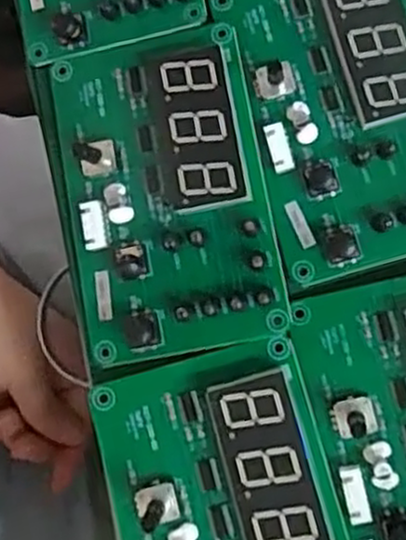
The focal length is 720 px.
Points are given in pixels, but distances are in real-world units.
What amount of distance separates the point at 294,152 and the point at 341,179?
0.80 inches

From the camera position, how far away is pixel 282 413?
262 mm

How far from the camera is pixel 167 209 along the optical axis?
0.275 metres

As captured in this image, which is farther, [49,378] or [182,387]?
[49,378]

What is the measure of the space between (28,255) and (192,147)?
19.4 cm

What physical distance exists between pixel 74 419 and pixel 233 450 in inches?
7.17

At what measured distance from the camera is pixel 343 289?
10.67 inches

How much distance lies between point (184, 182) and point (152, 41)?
0.060 meters

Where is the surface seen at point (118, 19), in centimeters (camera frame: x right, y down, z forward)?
(-3.4, -10.0, 27.9)

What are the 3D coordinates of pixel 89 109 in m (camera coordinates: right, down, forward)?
(-0.045, -0.064, 0.282)

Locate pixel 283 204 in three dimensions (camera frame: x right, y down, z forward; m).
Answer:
(0.031, -0.026, 0.273)

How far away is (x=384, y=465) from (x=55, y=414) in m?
0.210

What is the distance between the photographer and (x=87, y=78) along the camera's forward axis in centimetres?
28.3

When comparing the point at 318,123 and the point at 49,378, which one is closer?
the point at 318,123

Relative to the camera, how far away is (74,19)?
10.98 inches

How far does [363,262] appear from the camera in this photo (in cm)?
27.1

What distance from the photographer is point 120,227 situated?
0.914ft

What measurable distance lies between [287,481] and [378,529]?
38 millimetres

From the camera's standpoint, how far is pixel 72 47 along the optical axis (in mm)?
284

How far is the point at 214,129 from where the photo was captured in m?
0.266
